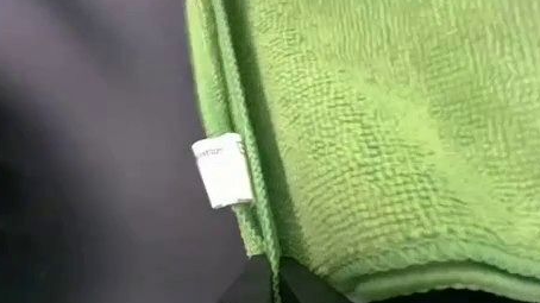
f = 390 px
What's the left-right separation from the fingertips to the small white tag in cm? left by 1.7 cm
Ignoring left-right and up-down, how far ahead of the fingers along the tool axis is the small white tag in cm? 1.5 cm
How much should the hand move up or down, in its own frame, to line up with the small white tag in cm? up by 2.5 cm
